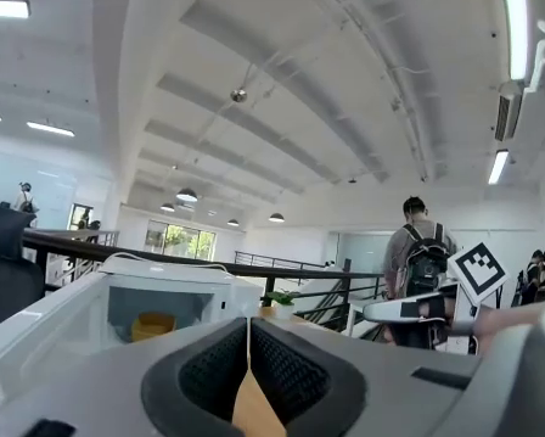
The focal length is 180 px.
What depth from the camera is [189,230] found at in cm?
569.3

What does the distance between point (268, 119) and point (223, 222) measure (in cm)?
387.0

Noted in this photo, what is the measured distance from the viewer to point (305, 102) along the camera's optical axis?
2.739 meters

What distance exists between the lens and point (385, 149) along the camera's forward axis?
12.438ft

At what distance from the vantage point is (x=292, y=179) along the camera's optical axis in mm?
6061

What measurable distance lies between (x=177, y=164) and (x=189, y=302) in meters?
5.311

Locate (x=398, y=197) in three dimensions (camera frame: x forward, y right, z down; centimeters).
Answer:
(474.4, 352.9, -60.1)

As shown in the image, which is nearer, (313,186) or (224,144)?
(224,144)

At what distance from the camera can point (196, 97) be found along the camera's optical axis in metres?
2.914

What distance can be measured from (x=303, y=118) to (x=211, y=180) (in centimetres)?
347.0

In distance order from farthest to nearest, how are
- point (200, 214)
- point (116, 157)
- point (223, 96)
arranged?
point (200, 214) > point (223, 96) > point (116, 157)

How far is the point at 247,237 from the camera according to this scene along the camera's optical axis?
6532 millimetres

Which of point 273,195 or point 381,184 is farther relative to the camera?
point 273,195

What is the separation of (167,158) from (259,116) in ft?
10.171

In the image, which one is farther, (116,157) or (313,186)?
(313,186)

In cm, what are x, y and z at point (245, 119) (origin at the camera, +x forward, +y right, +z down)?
(356.6, -52.8, -206.2)

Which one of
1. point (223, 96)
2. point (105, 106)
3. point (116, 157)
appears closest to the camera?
point (105, 106)

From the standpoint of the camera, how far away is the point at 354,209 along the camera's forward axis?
5427mm

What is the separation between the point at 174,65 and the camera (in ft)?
7.333

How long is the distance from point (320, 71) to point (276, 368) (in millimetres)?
3216

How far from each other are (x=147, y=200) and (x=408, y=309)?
265.51 inches

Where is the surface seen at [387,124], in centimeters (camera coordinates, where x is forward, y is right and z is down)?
(306.7, 219.2, -176.2)

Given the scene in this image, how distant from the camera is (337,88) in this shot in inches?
100.30
